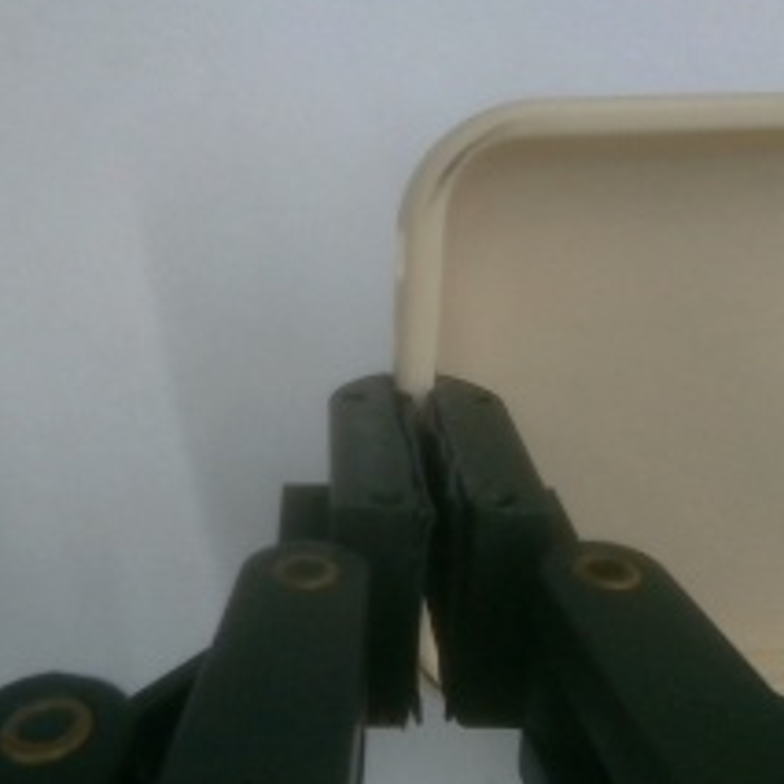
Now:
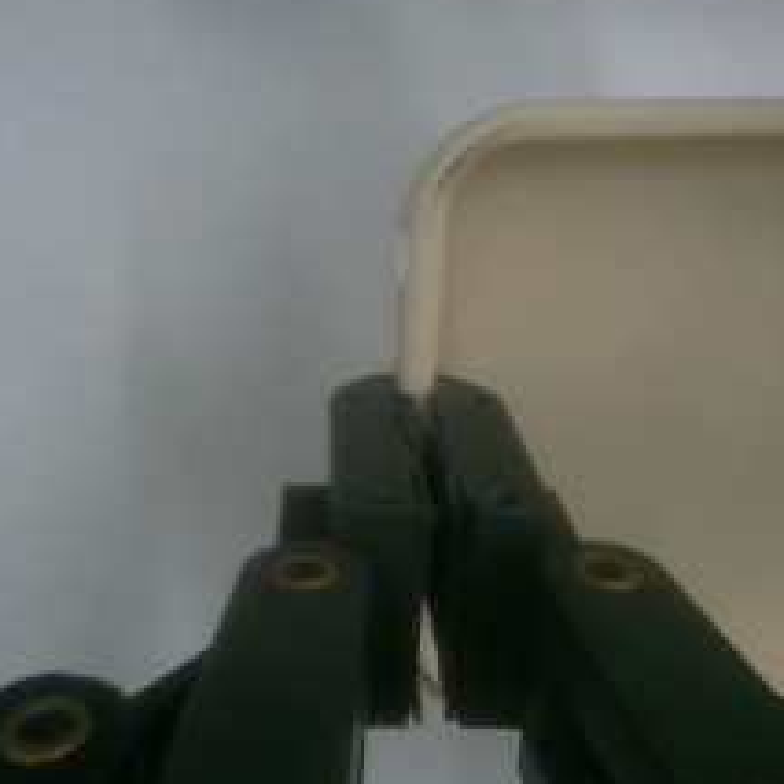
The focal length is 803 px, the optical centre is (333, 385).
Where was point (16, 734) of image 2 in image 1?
on the gripper
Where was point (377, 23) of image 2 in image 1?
out of view
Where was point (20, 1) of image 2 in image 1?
out of view
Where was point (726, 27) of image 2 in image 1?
out of view
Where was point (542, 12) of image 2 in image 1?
out of view
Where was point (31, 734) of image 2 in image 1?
on the gripper
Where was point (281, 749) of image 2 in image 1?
on the gripper
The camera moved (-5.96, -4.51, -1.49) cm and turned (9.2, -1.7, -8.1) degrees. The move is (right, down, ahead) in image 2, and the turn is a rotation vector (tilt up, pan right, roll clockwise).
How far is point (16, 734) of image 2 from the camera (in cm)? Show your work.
In image 1: it moves with the camera, so can't triangulate
Estimated depth ≈ 5.3 cm
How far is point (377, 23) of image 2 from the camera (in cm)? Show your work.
In image 1: out of view, so can't triangulate
Estimated depth ≈ 23.7 cm
